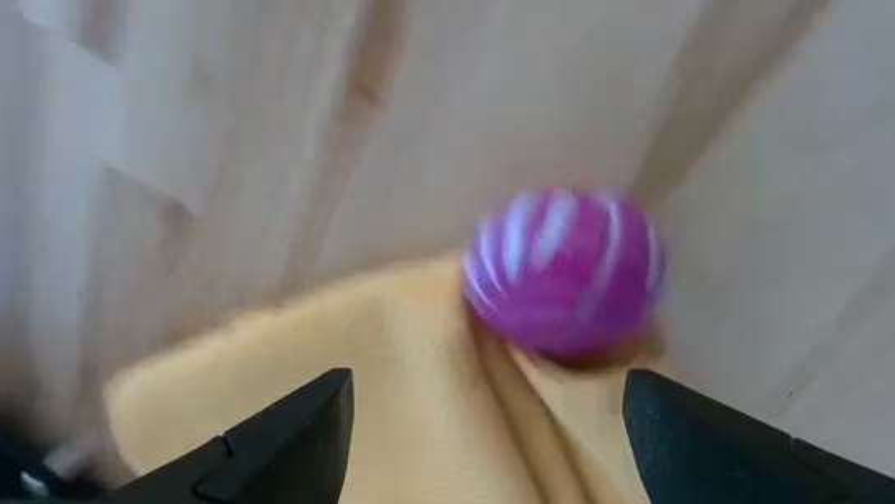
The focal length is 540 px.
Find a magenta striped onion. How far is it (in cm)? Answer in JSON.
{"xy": [562, 272], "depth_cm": 14.3}
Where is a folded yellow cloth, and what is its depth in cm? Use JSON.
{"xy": [413, 448], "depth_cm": 18.9}
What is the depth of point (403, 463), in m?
0.193
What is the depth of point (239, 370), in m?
0.211
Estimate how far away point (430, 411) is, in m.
0.182
